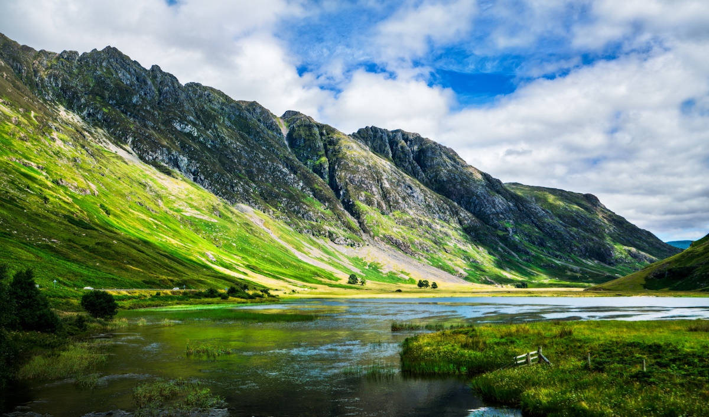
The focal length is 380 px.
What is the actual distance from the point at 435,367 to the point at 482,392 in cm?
820

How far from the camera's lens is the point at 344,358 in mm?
42469

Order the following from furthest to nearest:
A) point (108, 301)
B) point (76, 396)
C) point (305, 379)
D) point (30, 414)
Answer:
point (108, 301)
point (305, 379)
point (76, 396)
point (30, 414)

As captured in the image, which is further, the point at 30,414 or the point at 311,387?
the point at 311,387

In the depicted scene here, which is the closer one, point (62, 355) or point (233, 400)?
point (233, 400)

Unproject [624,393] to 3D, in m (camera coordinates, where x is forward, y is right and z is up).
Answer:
(21.81, 15.56, -10.65)

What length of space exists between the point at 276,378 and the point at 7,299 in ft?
81.8

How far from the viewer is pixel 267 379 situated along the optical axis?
33.5 meters

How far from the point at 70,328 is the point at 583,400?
2437 inches

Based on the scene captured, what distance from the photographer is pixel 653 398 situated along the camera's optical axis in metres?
20.3

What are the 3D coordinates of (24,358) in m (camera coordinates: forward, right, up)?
(34.53, -30.14, -13.74)

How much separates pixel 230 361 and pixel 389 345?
2086cm

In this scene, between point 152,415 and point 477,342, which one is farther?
point 477,342

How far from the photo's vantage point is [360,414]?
24.5 meters

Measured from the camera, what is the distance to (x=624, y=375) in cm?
2530

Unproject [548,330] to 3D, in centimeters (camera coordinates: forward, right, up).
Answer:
(4950, 2541, -1598)

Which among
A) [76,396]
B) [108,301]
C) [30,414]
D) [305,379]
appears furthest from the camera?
[108,301]

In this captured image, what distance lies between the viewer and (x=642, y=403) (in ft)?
64.1

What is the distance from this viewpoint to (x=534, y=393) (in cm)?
2423

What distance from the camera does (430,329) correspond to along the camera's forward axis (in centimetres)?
6494

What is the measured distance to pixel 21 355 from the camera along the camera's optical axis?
115 ft

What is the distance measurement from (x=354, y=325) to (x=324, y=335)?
15174mm

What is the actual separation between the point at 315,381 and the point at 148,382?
1382cm
